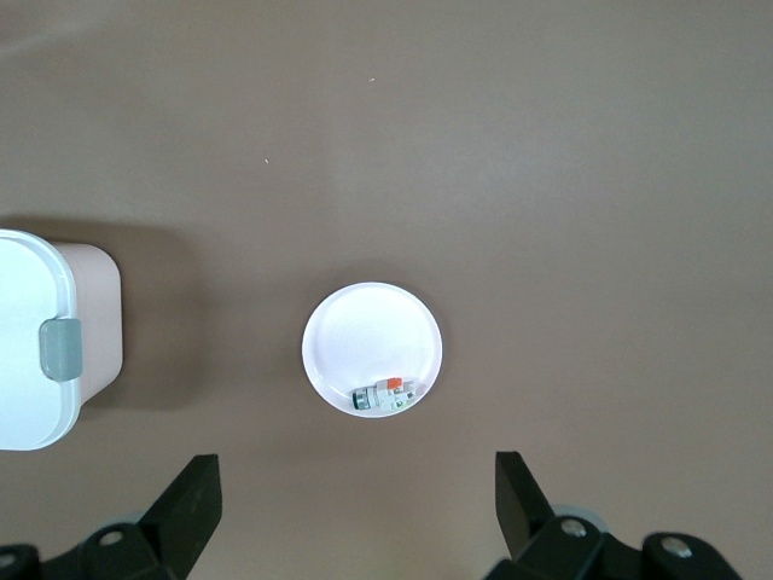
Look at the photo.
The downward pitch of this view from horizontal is 81°.
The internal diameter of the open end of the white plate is 6.6 inches.
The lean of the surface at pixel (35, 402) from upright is 89°.
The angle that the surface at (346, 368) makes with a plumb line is 88°.
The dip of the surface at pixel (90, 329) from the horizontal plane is 72°.
